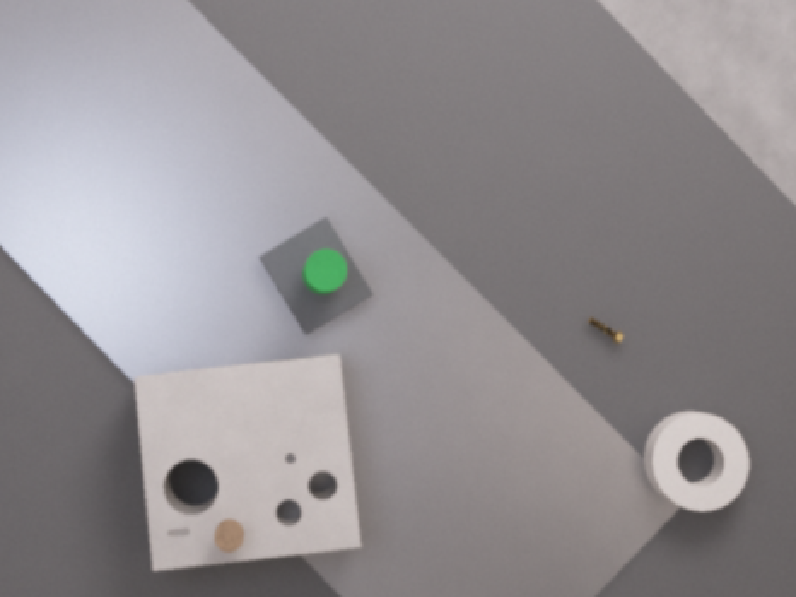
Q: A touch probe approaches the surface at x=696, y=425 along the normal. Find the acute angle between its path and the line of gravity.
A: 0 deg
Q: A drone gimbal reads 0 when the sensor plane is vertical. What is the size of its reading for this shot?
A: 83 deg
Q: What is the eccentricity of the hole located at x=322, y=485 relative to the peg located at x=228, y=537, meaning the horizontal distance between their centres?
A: 2.6 inches
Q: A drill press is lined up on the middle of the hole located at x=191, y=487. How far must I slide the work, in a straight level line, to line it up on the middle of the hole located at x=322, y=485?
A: 3.3 inches
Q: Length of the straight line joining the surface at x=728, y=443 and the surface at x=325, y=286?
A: 11.6 inches
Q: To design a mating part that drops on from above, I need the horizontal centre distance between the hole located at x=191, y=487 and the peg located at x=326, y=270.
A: 6.4 inches
